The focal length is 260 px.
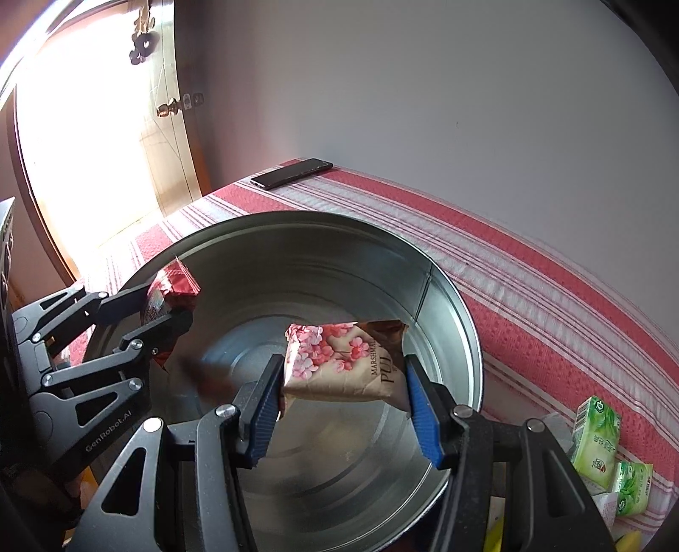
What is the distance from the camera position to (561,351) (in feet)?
0.613

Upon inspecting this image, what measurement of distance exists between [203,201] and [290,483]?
18.54 inches

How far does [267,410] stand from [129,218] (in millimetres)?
2624

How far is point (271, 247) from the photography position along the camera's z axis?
0.239 metres

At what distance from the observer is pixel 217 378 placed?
0.593 feet

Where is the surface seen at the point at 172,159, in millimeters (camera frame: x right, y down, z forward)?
(-658, -513, 752)

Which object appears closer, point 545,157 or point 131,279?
point 131,279

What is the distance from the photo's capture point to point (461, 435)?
0.066 m

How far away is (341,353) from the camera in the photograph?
0.108m

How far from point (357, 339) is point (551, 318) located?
0.244 m

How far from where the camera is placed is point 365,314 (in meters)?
0.223

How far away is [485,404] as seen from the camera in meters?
0.163

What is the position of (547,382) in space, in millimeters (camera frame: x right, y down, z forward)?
(179, 79, 167)

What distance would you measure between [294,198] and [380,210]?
0.463 ft

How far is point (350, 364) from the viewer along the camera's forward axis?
10.4 centimetres

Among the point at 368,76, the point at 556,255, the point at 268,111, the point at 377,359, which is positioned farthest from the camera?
the point at 268,111

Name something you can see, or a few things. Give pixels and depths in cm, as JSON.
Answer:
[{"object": "large round metal tub", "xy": [463, 323], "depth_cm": 14.4}, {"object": "black phone", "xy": [292, 173], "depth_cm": 46.3}, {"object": "pink floral marshmallow packet", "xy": [344, 361], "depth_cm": 10.5}]

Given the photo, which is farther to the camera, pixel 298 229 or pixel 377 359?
pixel 298 229
